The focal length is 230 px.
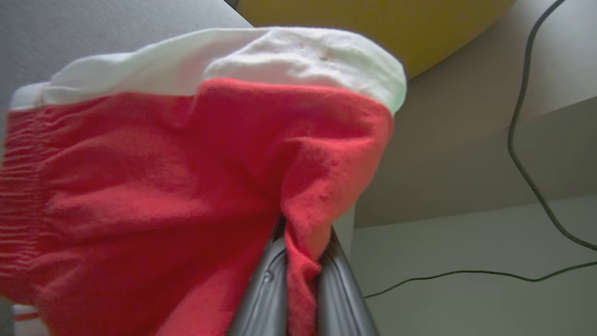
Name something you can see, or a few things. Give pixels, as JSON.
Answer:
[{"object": "garment", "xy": [163, 186]}]

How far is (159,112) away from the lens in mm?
139

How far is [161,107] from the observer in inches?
5.45

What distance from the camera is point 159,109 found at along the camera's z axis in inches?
5.46
